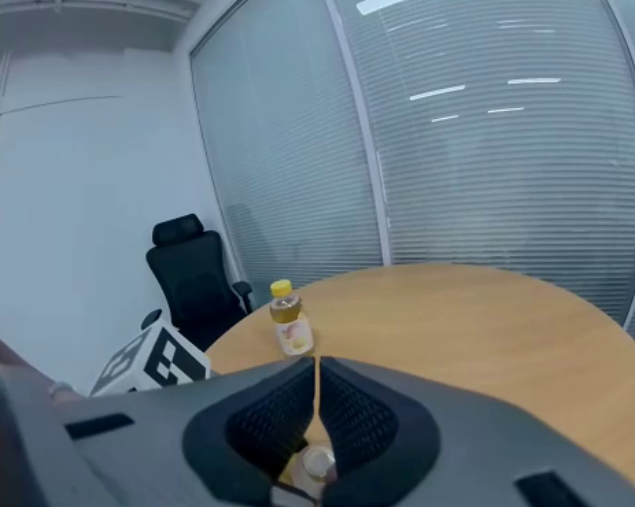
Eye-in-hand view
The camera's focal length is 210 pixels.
The segment joining the surface at (x=173, y=318) and the surface at (x=189, y=311) has a length of 0.122 m.
In this image, the depth of the surface at (x=151, y=177) is roughly 1.144 m.
From the camera's viewpoint, the farther of the surface at (x=355, y=204) and the surface at (x=217, y=152) is the surface at (x=217, y=152).
The estimated distance from the surface at (x=151, y=177) to the surface at (x=414, y=328) is 1.677 m.
From where the picture was taken, the surface at (x=130, y=213) is about 1.065 m away.
The distance from the camera to the surface at (x=173, y=318) comes out to 1.163 m.
Of the surface at (x=414, y=328) and the surface at (x=189, y=311), the shallower in depth is the surface at (x=414, y=328).
